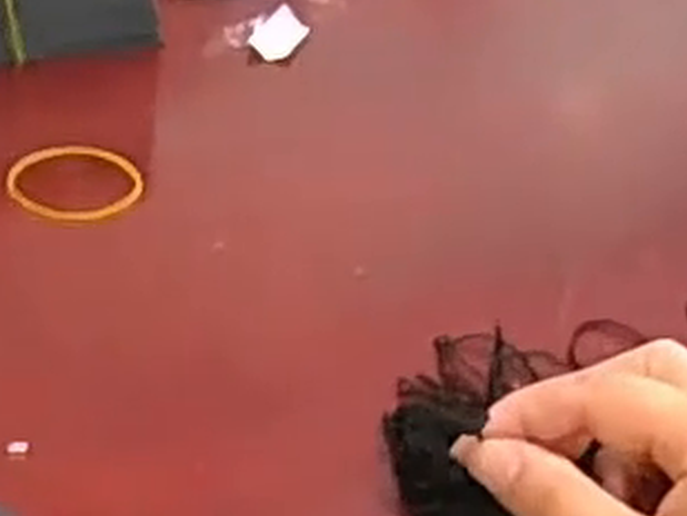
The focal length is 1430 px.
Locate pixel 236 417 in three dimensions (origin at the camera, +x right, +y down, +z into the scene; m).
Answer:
(-0.034, 0.050, 0.459)

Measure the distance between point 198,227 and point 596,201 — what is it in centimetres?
16.0

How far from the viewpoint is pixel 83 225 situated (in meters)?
0.535

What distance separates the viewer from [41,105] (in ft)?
1.955

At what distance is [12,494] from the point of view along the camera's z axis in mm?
422

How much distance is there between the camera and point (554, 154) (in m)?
0.594

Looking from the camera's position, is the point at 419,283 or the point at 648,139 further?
the point at 648,139

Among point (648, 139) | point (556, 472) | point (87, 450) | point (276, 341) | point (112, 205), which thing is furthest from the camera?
point (648, 139)

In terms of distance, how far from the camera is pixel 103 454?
1.447ft

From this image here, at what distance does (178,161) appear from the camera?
0.563m

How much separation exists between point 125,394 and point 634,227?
0.698 ft

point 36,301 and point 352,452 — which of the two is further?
point 36,301

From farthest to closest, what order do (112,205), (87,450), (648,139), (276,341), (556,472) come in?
1. (648,139)
2. (112,205)
3. (276,341)
4. (87,450)
5. (556,472)

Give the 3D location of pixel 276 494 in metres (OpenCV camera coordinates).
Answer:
(-0.020, 0.071, 0.432)

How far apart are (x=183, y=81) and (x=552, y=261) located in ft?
0.600

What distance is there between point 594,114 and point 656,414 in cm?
27.9

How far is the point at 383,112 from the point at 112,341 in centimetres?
17.3

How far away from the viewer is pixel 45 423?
451 mm

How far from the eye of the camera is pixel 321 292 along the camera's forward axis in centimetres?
51.2

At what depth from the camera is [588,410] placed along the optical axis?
36.9 centimetres

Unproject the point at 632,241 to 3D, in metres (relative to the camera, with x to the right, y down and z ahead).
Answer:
(0.111, -0.006, 0.545)

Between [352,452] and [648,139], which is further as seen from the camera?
[648,139]
